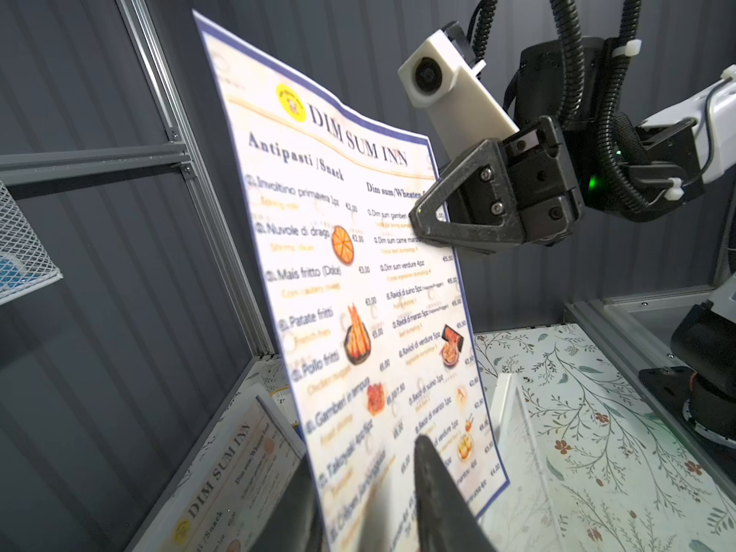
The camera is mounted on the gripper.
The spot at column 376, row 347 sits 4.9 in from the camera.
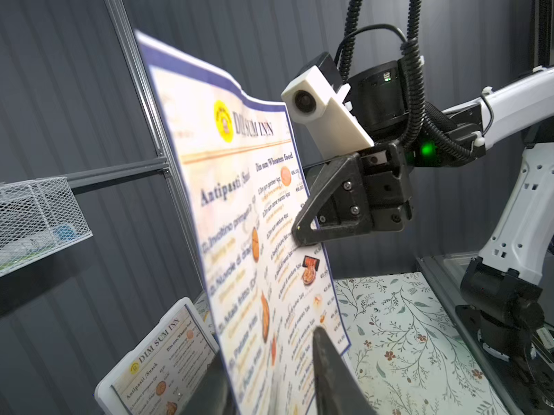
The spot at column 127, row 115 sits 26.7 in from the camera.
